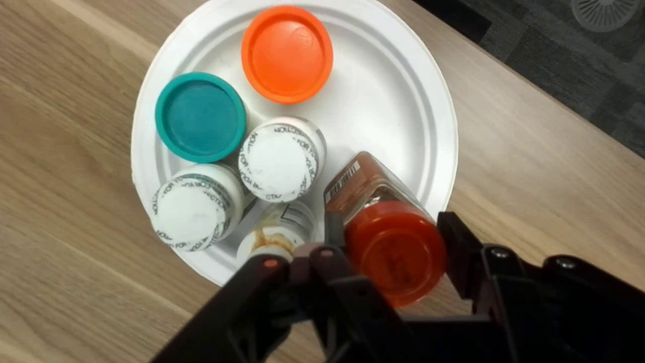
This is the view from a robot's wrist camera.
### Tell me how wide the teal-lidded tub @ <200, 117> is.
I'd estimate 5.1 centimeters.

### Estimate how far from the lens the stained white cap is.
About 20.2 centimeters from the camera.

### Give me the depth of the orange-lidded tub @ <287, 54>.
Maybe 20.0 centimeters.

